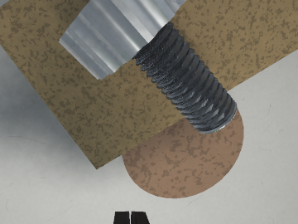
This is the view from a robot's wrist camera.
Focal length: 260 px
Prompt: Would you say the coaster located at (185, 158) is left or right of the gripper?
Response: right

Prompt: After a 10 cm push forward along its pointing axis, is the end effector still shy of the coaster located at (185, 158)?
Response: no

